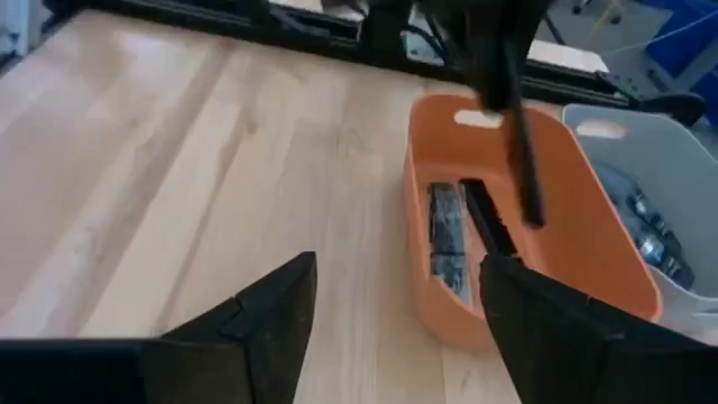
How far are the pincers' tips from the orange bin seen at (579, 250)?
About 23.2cm.
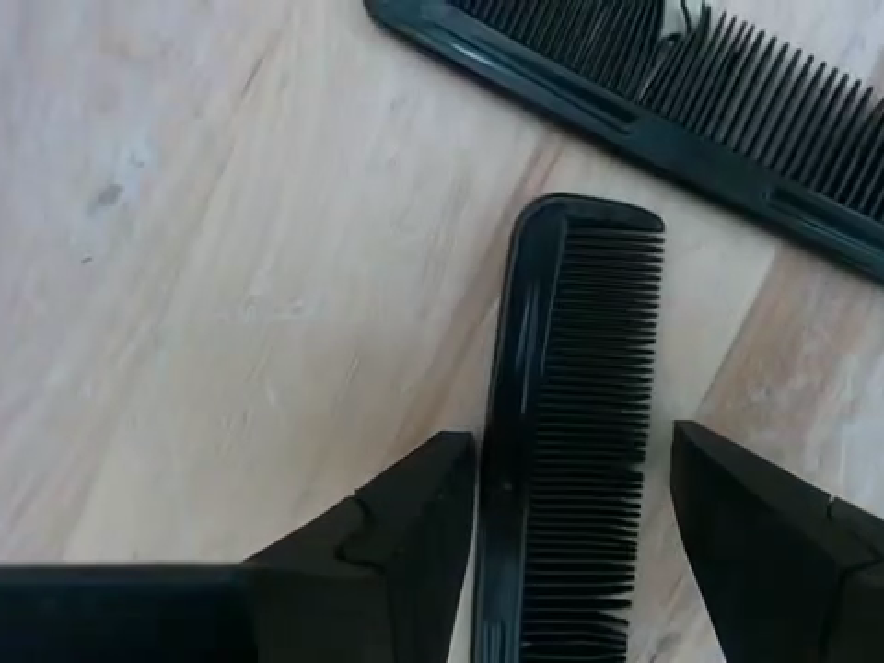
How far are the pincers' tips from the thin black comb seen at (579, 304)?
About 2.9cm.
